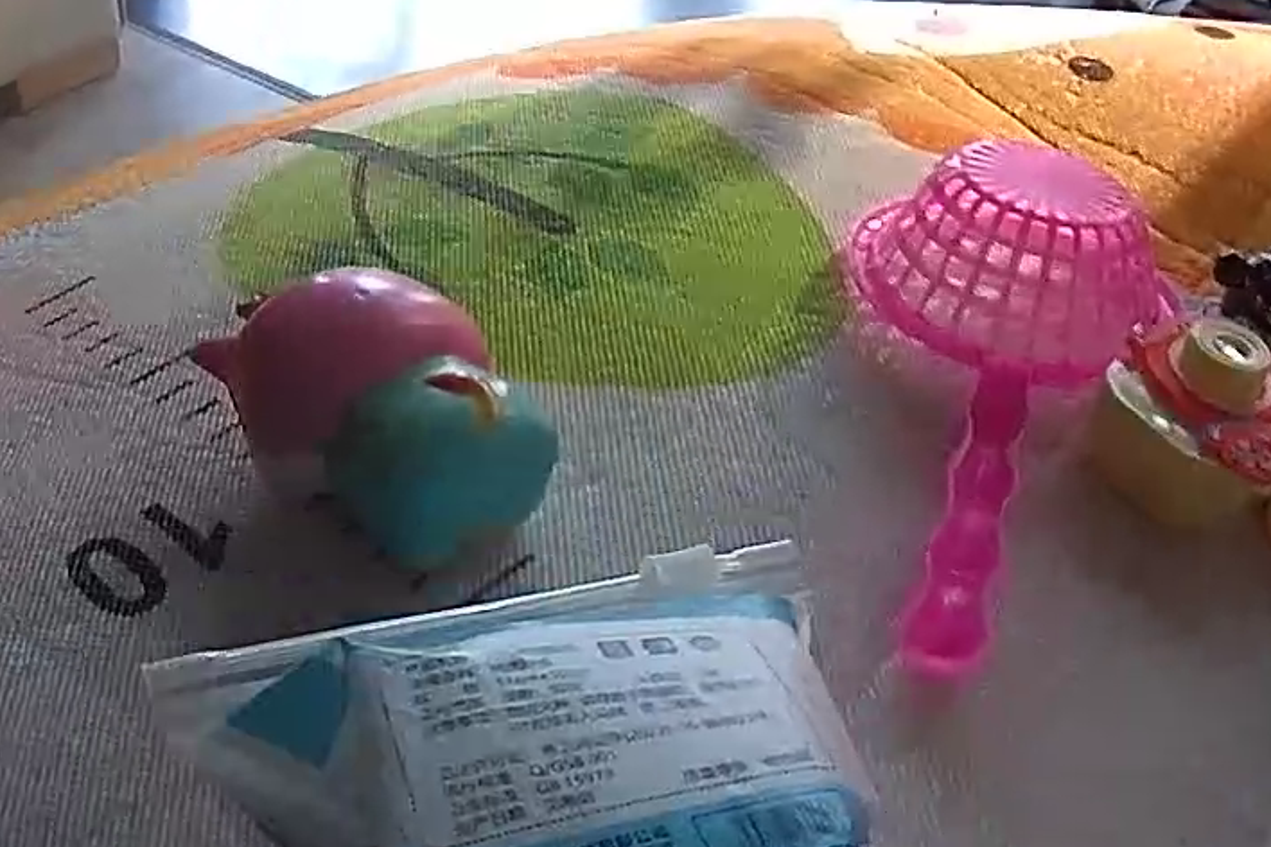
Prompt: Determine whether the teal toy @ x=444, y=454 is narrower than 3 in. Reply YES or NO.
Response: YES.

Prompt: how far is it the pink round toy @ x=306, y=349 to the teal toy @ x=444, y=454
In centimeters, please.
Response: 3

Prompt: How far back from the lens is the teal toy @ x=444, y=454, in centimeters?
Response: 22

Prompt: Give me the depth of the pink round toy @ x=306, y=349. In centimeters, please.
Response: 23

